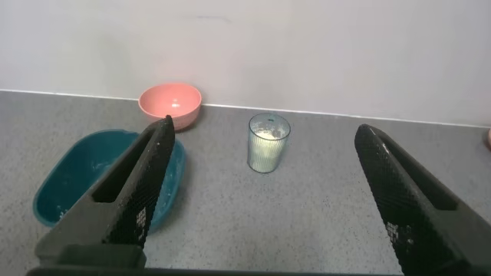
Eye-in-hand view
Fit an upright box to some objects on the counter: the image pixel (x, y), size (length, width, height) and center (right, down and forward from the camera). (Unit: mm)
ribbed glass cup: [268, 133], [79, 75, 110], [45, 18, 530] mm

